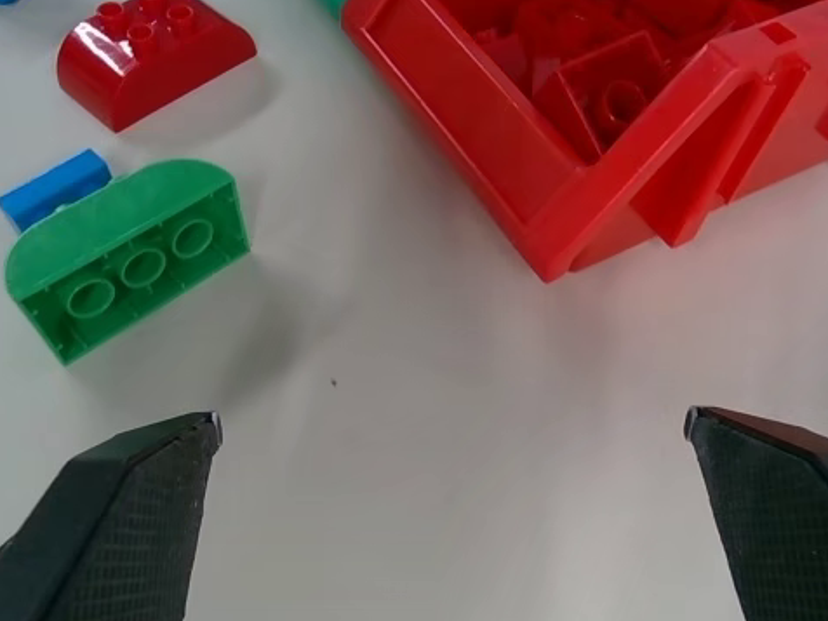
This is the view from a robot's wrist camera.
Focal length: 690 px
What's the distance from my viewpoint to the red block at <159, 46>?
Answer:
Its depth is about 22.7 cm.
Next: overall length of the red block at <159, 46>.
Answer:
Around 5.7 cm, longest side.
